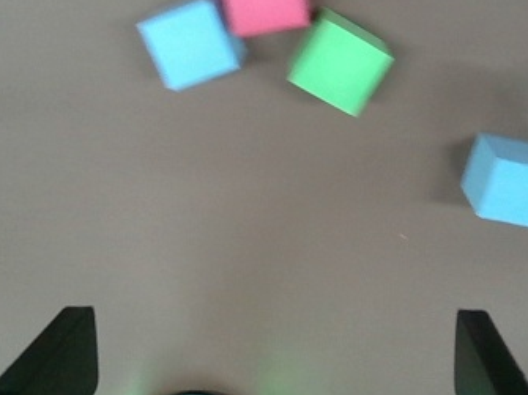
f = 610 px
Direction check: does moving the light-blue cube at (509, 178) to the green block at (342, 60) mean going left or right in the image?
Left
Is 27 cm of forward travel enough to carry the fingertips beyond the point where they line up with the light-blue cube at (509, 178)? Write 1 for yes and 0 for no.
0
As seen in the frame, should the light-blue cube at (509, 178) be carried up or down to reach the green block at (342, 60)?
Up
